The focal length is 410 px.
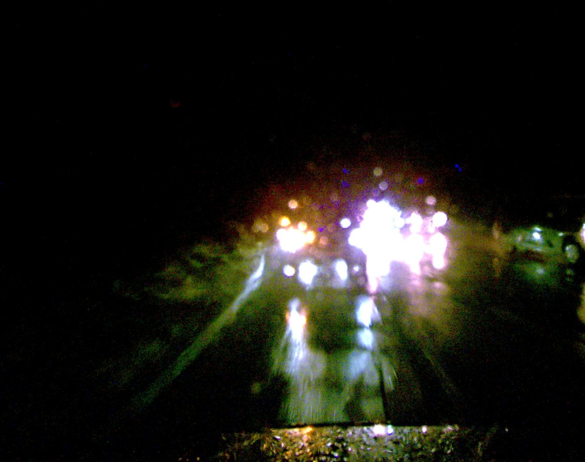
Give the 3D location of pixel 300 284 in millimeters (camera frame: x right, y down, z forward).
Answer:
(174, 1118, 8804)

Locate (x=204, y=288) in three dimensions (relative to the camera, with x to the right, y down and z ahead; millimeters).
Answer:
(-1579, 1029, 7884)

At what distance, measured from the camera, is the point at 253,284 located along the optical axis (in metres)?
8.71

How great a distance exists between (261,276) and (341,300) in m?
3.00

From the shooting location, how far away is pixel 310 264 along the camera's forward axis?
8453 millimetres

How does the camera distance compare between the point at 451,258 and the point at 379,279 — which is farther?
the point at 379,279

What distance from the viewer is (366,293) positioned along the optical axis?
7592 millimetres

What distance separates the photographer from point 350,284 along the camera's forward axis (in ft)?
27.6

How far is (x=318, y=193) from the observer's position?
330 inches

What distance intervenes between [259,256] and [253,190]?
1051 inches

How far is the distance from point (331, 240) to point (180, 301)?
3.19 metres

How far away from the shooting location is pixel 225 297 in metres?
6.86

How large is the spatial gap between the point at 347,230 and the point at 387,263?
216 cm

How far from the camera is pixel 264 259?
11886mm

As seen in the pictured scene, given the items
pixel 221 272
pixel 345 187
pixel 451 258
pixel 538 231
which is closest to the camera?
pixel 451 258

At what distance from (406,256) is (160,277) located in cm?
606

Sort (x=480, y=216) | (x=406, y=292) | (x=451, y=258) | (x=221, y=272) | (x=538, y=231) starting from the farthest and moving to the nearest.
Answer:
(x=480, y=216), (x=538, y=231), (x=221, y=272), (x=451, y=258), (x=406, y=292)

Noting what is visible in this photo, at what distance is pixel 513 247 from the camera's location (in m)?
11.5

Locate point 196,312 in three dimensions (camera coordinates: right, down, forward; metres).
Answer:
(-1.26, 1.10, 5.83)

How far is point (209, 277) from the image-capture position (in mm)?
8699

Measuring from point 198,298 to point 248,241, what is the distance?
10.9m

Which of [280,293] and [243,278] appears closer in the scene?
[280,293]

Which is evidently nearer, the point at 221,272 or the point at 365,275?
the point at 365,275
